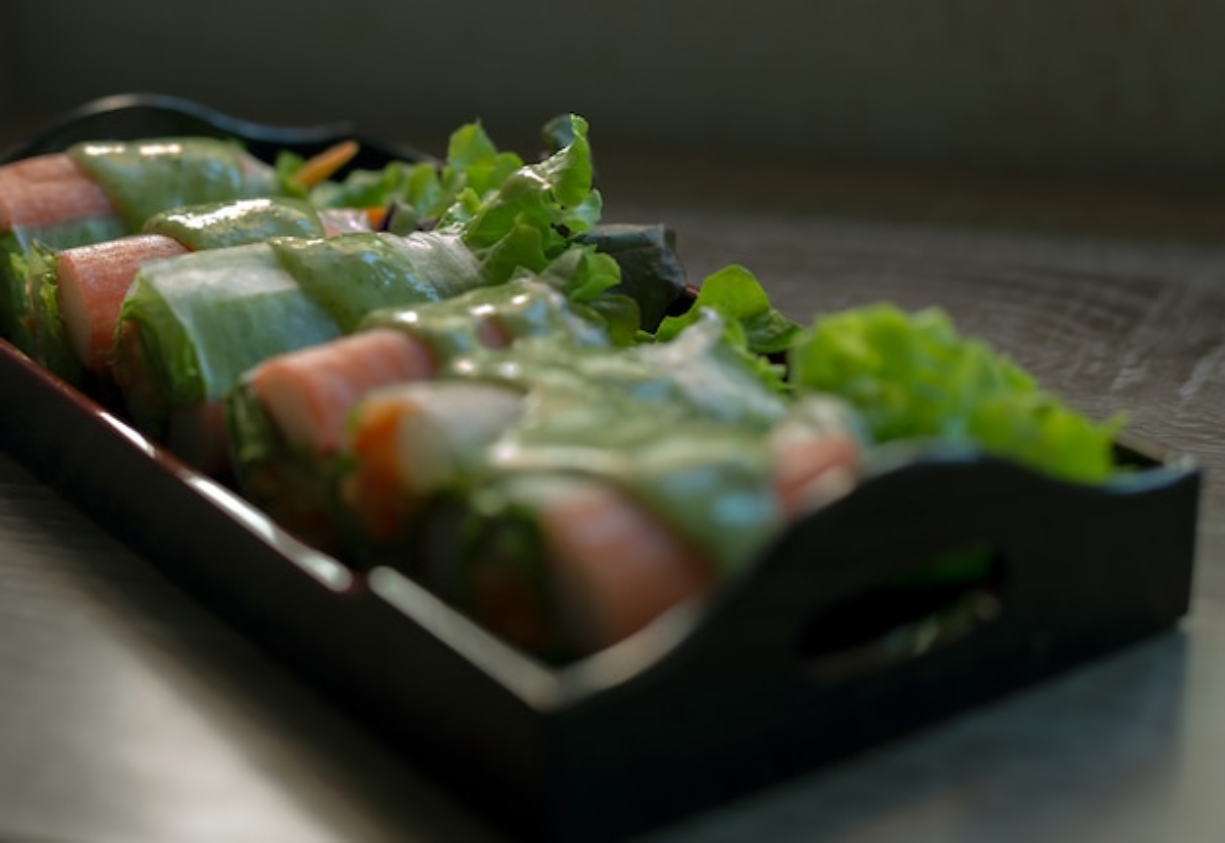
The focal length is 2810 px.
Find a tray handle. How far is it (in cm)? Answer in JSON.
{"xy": [997, 613], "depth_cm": 60.0}
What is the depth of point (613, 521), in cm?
56.7
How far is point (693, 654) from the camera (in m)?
0.550
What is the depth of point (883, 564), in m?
0.573
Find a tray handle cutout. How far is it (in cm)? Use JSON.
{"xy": [905, 617], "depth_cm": 60.9}
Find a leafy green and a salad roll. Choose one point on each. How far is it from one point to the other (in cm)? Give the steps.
Leafy green: at (946, 390), depth ≈ 61.3 cm
Salad roll: at (361, 364), depth ≈ 65.1 cm
Gap in the image plane ≈ 13.1 cm
Depth gap = 65.1 - 61.3 = 3.8 cm
Straight-line distance = √(gap in the image plane² + depth gap²) = √(13.1² + 3.8²) = 13.6 cm
